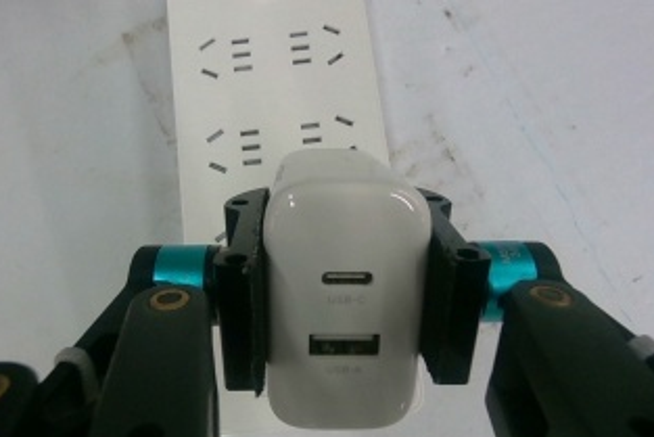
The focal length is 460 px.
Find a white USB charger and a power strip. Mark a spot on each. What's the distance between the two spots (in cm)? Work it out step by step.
White USB charger: pixel (345, 285), depth ≈ 9.4 cm
Power strip: pixel (272, 95), depth ≈ 18.3 cm
Offset across the image ≈ 7.3 cm
Depth offset = 18.3 - 9.4 = 8.9 cm
Straight-line distance = √(offset across the image² + depth offset²) = √(7.3² + 8.9²) = 11.5 cm
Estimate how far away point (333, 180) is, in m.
0.09
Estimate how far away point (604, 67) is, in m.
0.21
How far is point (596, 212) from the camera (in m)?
0.21
